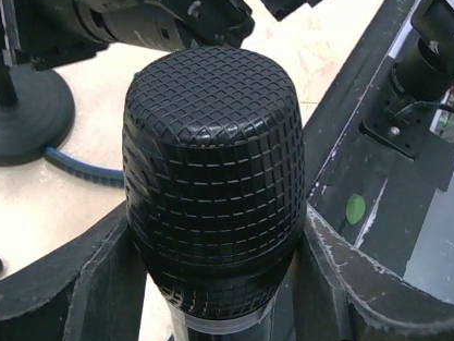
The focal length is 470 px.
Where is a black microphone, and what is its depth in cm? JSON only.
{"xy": [211, 107], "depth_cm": 9.1}
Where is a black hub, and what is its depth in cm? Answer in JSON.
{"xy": [10, 109], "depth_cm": 41.1}
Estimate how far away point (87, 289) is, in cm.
7.9
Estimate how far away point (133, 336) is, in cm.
11.2
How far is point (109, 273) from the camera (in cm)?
9.1
